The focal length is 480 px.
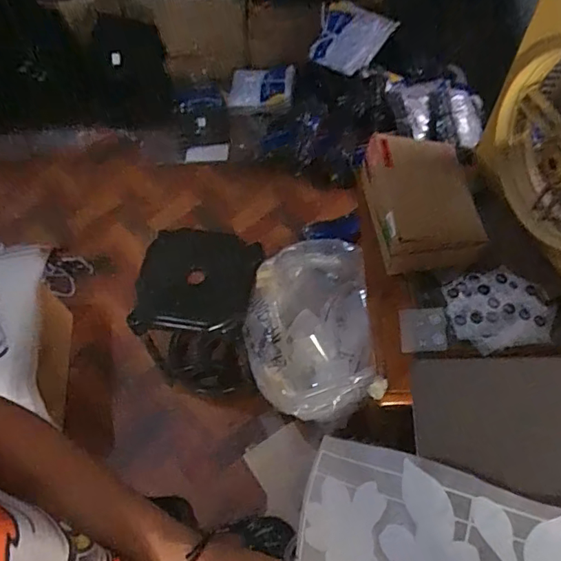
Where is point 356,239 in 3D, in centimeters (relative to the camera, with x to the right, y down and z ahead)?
(20.2, -10.0, 125.6)

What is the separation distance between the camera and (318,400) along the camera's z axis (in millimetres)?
1103

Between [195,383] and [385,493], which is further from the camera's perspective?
[195,383]

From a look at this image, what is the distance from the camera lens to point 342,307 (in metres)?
1.29

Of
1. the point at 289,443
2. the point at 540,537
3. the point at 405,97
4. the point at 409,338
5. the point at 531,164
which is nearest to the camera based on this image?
the point at 540,537

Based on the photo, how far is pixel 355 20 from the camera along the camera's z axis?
1788mm

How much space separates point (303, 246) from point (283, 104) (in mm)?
996

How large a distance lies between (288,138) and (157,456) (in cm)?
123.3

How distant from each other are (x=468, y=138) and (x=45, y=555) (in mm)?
1811

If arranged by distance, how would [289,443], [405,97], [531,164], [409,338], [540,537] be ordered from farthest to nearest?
[405,97]
[289,443]
[531,164]
[409,338]
[540,537]

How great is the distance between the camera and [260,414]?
143.8cm

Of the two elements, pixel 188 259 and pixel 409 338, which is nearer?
pixel 409 338

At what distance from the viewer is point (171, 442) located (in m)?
1.43

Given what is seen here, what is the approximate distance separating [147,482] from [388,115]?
59.26 inches

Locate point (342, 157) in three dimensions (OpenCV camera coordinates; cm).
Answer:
(24.6, -46.5, 191.4)

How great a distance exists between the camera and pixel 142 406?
145.7cm

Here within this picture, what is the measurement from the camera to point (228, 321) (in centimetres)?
118.1

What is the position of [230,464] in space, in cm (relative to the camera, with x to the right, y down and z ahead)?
(-14.9, 55.6, 140.4)

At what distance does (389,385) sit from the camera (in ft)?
2.91

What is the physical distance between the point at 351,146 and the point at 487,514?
160.4cm

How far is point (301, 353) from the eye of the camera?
1.23 meters

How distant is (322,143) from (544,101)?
3.484 feet

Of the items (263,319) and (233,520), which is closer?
(263,319)
